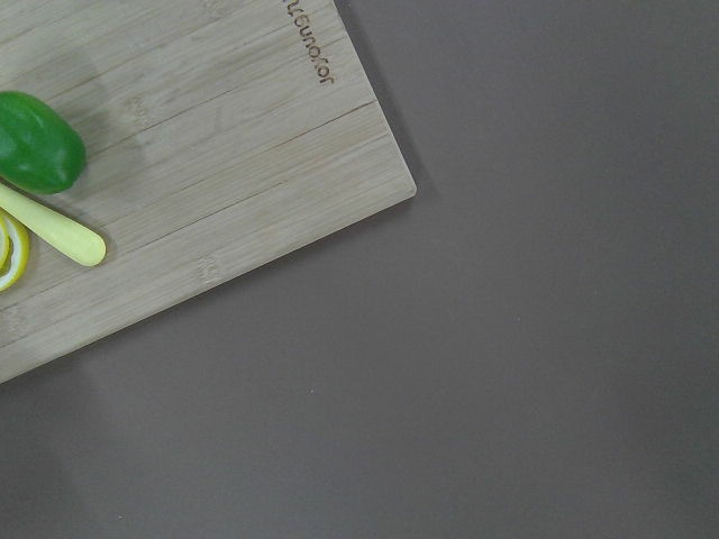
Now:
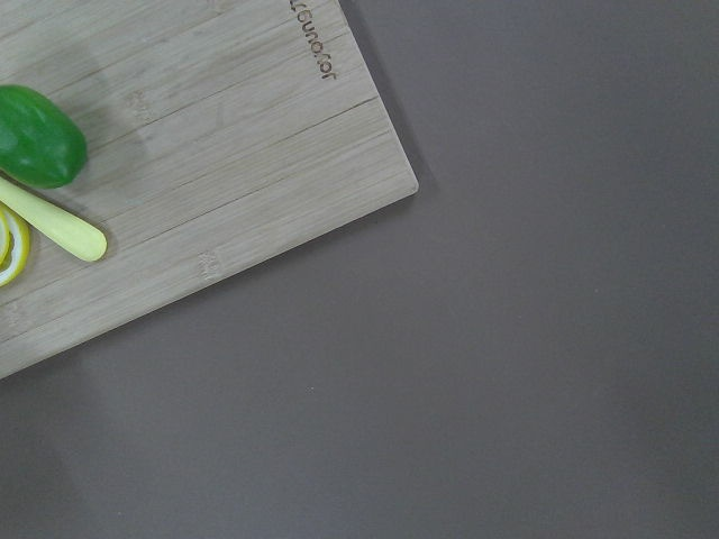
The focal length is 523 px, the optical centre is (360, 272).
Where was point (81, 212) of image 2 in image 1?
[80, 217]
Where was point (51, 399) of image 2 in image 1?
[51, 403]
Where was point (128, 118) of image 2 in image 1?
[127, 123]
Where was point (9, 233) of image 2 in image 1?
[8, 238]
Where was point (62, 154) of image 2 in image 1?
[61, 159]
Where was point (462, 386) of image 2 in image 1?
[461, 388]
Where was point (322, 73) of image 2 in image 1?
[320, 77]
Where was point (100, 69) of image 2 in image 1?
[98, 74]
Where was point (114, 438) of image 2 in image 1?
[114, 442]
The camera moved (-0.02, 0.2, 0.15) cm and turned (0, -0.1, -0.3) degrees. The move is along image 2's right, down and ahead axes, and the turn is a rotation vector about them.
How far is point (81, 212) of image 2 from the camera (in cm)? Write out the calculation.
Same point in image 1: (80, 217)
Lens distortion: small
Without the rotation = (80, 217) rotated by (0, 0.1, 0.3) degrees = (81, 216)
Shift in y = 216 - 212 = 4 px, too small to triangulate
Estimated depth ≈ 32.5 cm
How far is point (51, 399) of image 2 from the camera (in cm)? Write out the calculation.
Same point in image 1: (51, 403)
Lens distortion: small
Without the rotation = (51, 403) rotated by (0, 0.1, 0.3) degrees = (52, 401)
Shift in y = 401 - 399 = 2 px, too small to triangulate
Estimated depth ≈ 34.7 cm
